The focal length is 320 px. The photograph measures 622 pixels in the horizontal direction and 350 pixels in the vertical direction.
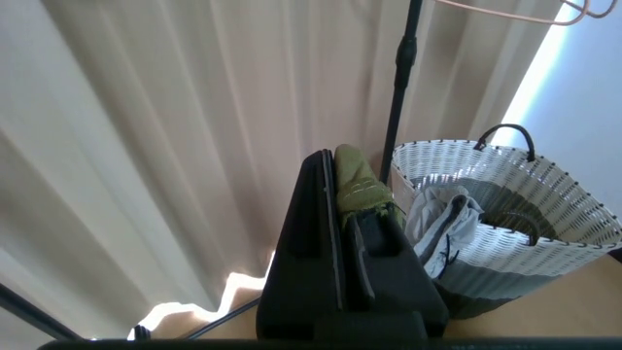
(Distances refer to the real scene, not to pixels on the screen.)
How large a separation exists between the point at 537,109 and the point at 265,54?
1.126m

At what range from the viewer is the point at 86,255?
757 millimetres

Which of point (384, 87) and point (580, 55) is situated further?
point (580, 55)

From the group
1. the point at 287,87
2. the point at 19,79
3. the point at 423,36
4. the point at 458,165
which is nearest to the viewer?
the point at 19,79

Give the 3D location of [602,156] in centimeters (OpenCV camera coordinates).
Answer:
(100.4, -6.6, 107.7)

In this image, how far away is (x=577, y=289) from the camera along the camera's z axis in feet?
3.513

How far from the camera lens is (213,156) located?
696 mm

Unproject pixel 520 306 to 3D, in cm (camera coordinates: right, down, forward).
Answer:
(69.6, 43.1, 103.3)

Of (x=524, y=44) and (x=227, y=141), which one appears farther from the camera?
(x=524, y=44)

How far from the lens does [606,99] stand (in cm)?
101.0

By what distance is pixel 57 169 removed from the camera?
0.614 meters

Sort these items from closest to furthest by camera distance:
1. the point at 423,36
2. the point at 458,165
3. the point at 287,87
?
the point at 287,87 < the point at 423,36 < the point at 458,165

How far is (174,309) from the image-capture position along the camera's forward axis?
1.060 metres

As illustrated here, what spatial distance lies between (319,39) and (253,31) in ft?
0.545

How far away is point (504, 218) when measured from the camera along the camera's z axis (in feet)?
3.341

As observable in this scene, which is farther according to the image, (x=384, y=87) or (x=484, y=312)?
(x=484, y=312)

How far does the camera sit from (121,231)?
77.7 centimetres

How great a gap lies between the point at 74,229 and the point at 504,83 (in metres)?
1.399

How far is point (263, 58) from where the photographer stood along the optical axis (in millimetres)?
639

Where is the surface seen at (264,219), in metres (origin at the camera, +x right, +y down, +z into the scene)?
(-0.136, 0.139, 1.009)

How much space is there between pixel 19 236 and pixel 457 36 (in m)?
1.119

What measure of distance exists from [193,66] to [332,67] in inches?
13.09

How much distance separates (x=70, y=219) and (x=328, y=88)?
0.658 metres
